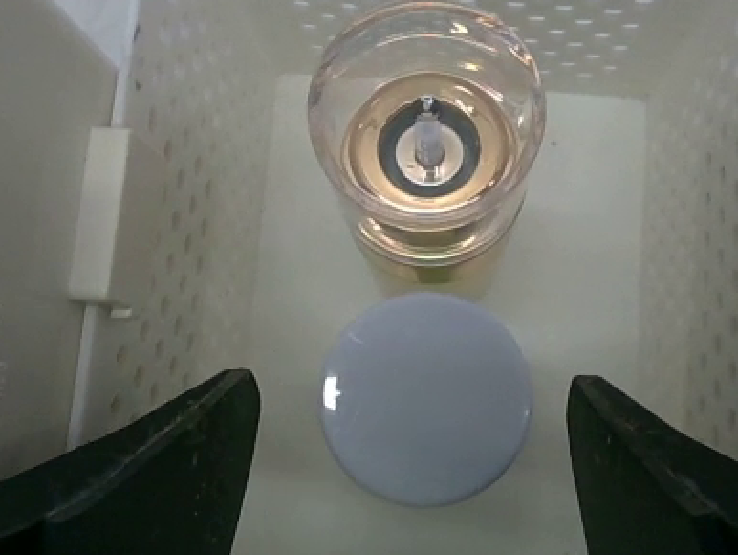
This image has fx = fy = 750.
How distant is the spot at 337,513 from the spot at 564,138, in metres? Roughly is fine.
0.13 metres.
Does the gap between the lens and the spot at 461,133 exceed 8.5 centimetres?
Yes.
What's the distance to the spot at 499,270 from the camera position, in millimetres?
219 millimetres.
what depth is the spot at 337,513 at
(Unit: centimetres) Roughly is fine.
21 centimetres.
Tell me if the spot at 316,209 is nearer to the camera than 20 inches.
Yes.
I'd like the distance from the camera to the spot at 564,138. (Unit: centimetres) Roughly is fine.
22 centimetres.
